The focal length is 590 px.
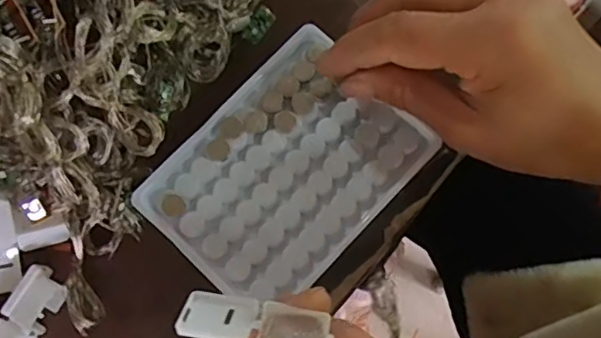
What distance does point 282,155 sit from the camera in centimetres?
29.9

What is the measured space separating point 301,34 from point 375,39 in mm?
76

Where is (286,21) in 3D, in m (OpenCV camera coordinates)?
(-0.008, -0.083, 0.333)

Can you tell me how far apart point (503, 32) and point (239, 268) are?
0.16m

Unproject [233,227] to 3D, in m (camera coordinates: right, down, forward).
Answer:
(-0.033, 0.029, 0.289)

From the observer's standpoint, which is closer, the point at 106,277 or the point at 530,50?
the point at 530,50

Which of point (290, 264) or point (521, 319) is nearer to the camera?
point (290, 264)

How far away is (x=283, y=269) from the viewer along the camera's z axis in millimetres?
283

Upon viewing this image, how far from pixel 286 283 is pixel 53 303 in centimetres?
12.3

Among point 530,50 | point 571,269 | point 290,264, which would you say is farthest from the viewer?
point 571,269

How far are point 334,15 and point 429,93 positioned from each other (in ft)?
0.34

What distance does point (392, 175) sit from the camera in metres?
0.29

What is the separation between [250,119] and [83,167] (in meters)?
0.08

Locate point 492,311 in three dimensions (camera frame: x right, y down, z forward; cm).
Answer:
(14.1, 10.5, 43.2)

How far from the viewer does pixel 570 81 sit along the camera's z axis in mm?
225

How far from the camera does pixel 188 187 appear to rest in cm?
29.5

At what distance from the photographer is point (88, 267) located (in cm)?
29.7

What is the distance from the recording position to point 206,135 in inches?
11.91

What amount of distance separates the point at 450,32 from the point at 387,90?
0.146ft

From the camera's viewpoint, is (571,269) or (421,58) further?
(571,269)

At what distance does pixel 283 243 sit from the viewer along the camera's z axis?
28.8 centimetres

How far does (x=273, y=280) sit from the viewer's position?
282 millimetres

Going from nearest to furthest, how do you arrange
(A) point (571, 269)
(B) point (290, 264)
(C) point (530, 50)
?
(C) point (530, 50) → (B) point (290, 264) → (A) point (571, 269)
